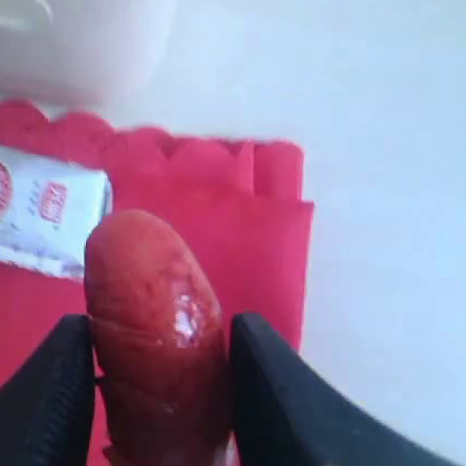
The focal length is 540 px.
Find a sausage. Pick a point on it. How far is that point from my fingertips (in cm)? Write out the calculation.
Where the fingertips would meet: at (160, 355), depth ≈ 12.0 cm
Sausage: at (153, 310), depth ≈ 9.9 cm
Ahead = object depth - fingertip depth = 9.9 - 12.0 = -2.1 cm
Right of the fingertips ≈ -0.1 cm
Down from the fingertips ≈ -1.4 cm
Straight-line distance = √(ahead² + right² + down²) = √((-2.1)² + (-0.1)² + (-1.4)²) = 2.5 cm
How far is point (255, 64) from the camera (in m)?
0.30
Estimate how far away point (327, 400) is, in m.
0.08
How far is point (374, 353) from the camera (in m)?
0.28
